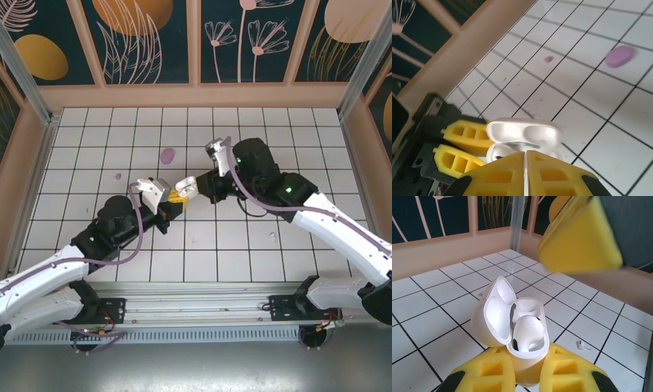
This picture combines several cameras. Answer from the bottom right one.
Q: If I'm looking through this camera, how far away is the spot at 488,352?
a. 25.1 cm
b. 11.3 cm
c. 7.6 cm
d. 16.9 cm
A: c
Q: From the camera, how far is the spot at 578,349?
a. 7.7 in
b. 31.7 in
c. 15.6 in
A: c
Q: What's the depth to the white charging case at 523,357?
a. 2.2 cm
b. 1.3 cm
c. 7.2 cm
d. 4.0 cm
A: c
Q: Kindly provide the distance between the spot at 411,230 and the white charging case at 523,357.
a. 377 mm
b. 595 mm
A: b
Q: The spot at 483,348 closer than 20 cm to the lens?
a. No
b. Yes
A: a
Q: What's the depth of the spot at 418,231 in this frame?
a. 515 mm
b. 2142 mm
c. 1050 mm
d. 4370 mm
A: a
